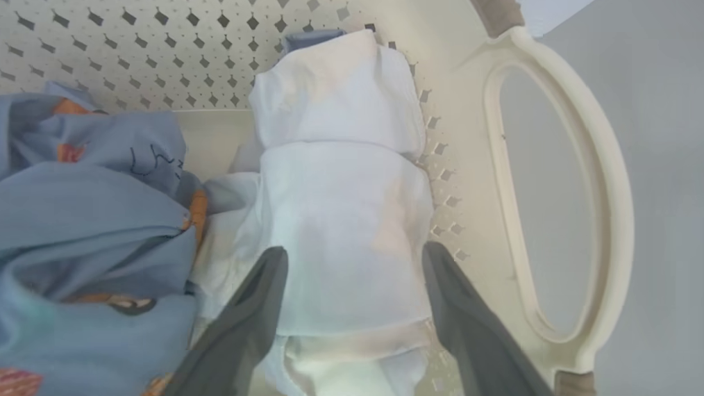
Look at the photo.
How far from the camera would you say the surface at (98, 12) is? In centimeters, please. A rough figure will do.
Estimated at 14 cm.

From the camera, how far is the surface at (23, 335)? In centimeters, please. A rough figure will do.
Looks like 11 cm.

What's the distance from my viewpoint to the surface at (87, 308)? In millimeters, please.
It's roughly 129 mm from the lens.

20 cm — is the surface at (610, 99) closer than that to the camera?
no

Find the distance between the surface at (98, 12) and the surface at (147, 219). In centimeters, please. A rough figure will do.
9 cm or so.

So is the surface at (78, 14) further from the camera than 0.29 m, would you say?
no

